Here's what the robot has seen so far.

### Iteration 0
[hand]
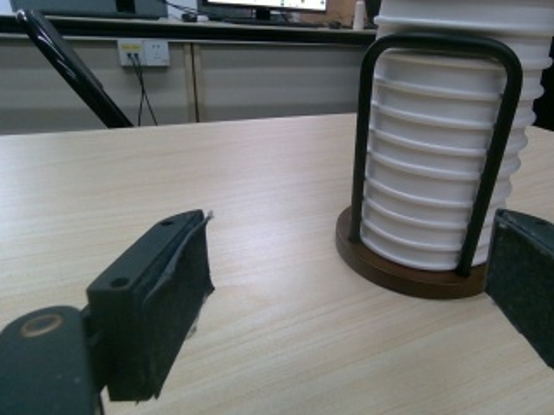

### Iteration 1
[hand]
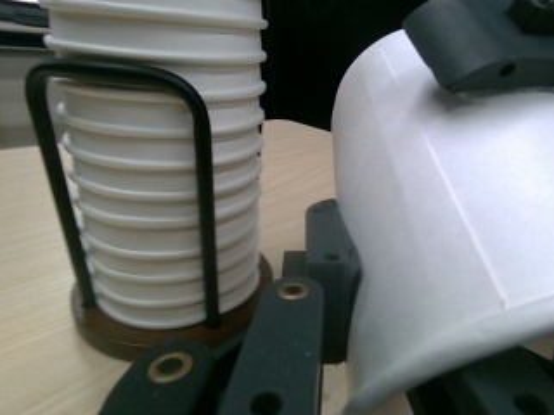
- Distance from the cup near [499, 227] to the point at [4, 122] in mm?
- 1668 mm
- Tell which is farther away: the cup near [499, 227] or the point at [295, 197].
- the point at [295, 197]
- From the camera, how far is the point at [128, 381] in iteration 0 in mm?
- 68 mm
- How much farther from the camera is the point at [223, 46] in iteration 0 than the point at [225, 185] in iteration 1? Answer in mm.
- 1364 mm
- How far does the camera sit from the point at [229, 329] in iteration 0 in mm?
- 181 mm
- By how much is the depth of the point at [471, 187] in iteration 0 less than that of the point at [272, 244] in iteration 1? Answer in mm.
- 109 mm
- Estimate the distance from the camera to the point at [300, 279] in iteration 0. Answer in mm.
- 213 mm
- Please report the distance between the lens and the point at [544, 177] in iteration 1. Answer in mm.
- 59 mm
